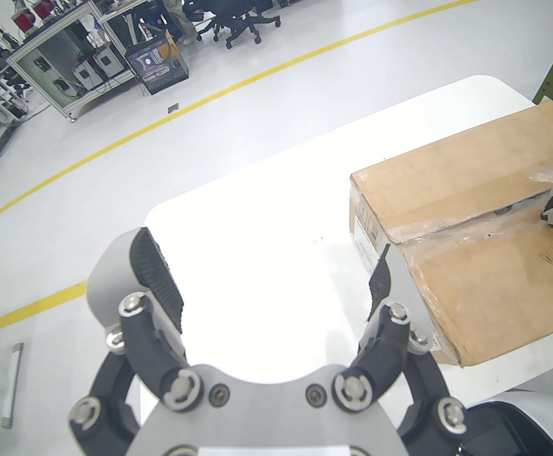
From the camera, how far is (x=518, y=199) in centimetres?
24.3

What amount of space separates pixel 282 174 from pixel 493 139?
388 mm

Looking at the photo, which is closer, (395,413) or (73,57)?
(395,413)

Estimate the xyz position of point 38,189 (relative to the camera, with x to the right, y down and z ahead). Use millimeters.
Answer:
(-2416, -401, 2127)

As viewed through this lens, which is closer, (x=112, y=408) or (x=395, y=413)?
(x=112, y=408)

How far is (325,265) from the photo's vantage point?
43.0 cm

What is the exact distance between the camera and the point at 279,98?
1.85 meters

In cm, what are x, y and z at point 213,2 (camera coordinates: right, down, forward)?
(-68.5, -244.2, 236.2)

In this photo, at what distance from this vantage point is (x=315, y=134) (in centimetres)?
153.2

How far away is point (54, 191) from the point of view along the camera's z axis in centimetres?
202.0

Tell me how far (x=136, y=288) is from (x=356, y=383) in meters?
0.09

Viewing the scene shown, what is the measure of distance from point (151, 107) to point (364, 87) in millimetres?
2068

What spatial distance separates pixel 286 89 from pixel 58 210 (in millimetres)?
2217

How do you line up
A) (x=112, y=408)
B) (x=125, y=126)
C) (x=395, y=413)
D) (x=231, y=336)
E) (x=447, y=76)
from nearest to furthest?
(x=112, y=408) < (x=395, y=413) < (x=231, y=336) < (x=447, y=76) < (x=125, y=126)

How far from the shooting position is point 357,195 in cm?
31.0

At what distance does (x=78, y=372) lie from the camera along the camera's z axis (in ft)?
3.50

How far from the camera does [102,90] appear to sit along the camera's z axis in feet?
8.39

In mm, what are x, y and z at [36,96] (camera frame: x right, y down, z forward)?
(-4158, -2292, 3545)

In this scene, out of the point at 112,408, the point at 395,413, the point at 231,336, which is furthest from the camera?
the point at 231,336

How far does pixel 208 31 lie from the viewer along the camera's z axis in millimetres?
3014

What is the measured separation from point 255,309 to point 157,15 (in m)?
3.43

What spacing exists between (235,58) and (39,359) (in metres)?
3.02

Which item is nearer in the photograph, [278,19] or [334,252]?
[334,252]
